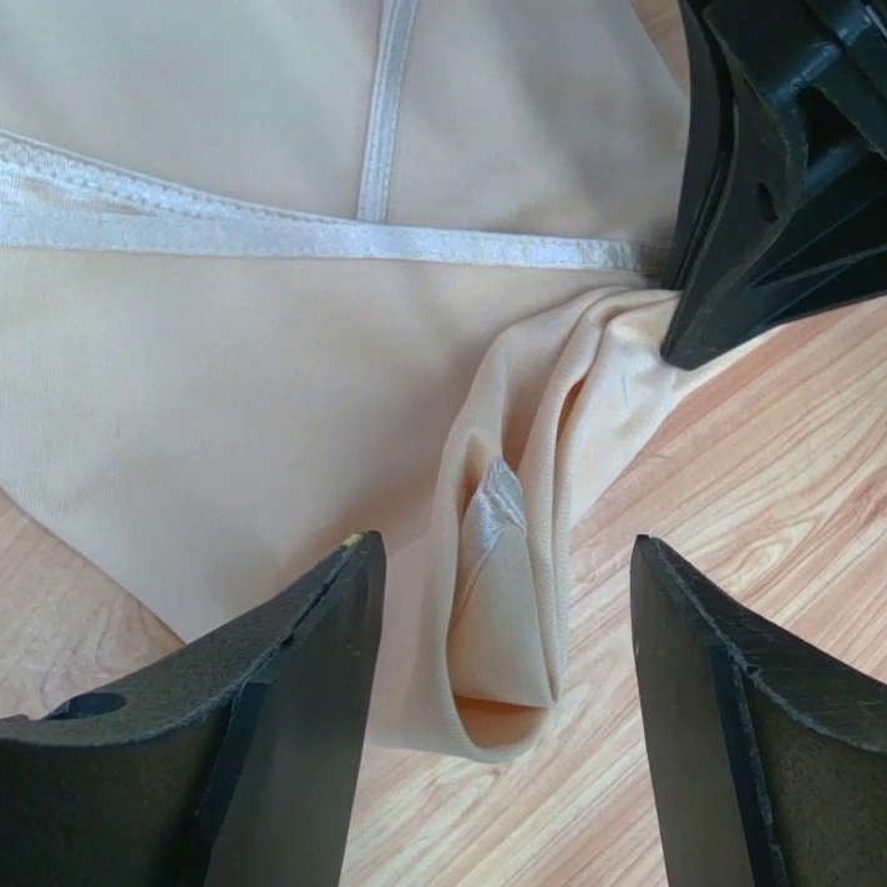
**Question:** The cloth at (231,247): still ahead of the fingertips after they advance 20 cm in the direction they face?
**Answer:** No

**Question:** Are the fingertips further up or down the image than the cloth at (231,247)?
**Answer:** The fingertips are further down in the image.

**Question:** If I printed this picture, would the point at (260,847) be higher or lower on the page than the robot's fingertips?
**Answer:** In the picture, the point at (260,847) appears lower than the robot's fingertips.

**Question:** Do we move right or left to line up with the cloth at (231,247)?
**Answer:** Left, judging by the image.

